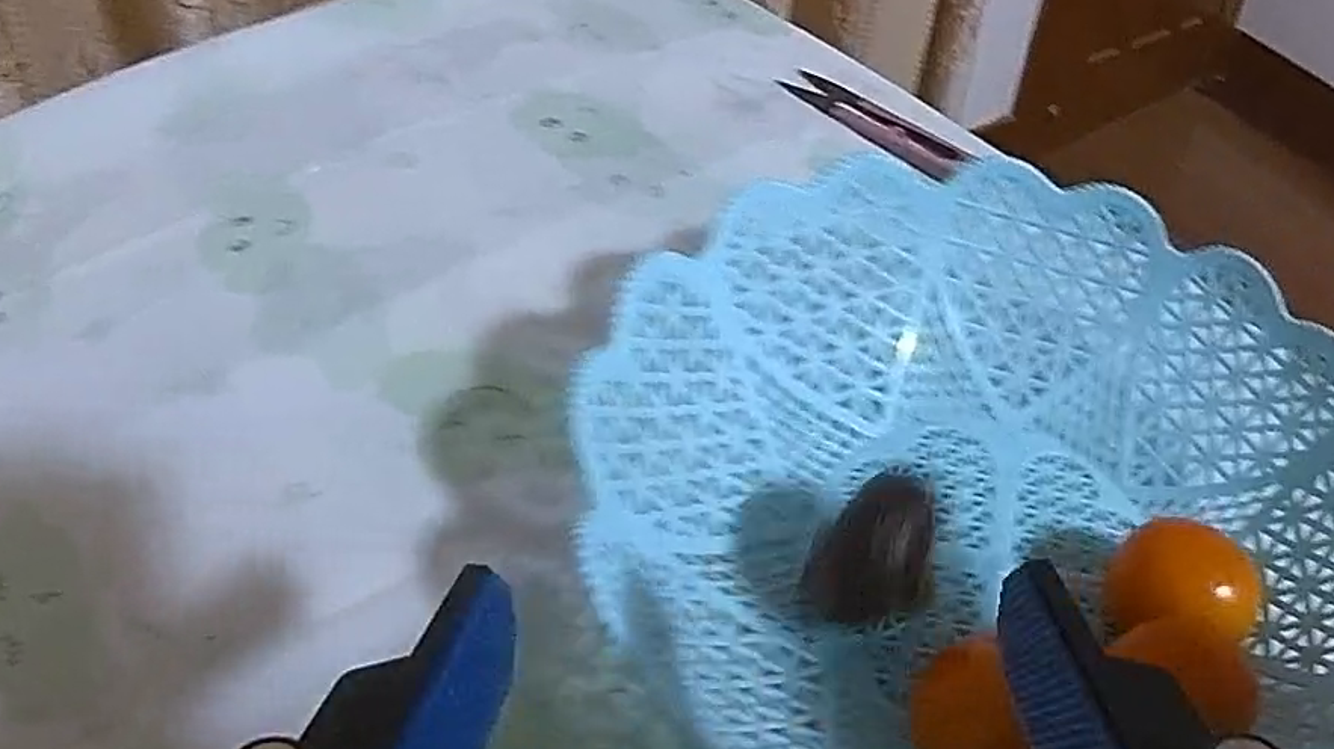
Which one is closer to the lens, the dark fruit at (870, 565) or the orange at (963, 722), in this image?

the orange

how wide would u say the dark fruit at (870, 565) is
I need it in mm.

27 millimeters

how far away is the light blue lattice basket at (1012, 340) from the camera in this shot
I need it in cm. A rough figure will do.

27 centimeters

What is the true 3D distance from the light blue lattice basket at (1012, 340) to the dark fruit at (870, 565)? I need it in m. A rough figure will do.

0.10 meters

